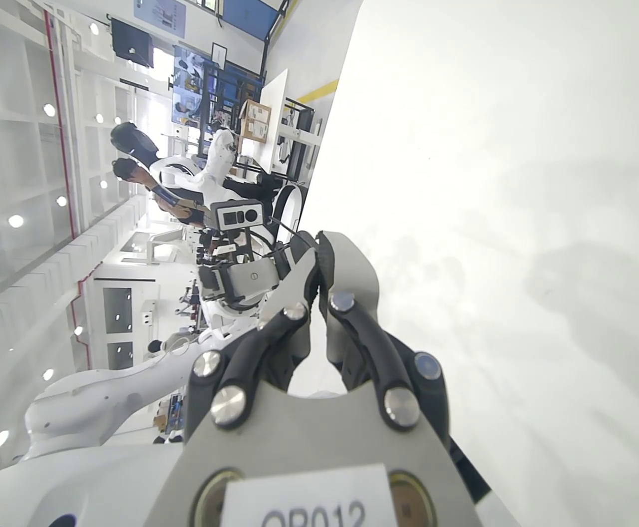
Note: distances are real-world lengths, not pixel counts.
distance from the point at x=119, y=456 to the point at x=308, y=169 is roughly 2.252 meters
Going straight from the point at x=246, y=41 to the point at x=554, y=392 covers 5.527 meters.
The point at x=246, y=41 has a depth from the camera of 3.889 meters.
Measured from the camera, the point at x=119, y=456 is 0.313 meters away.
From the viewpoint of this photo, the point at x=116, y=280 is 4.636 meters away.
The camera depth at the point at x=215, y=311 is 0.338 meters.
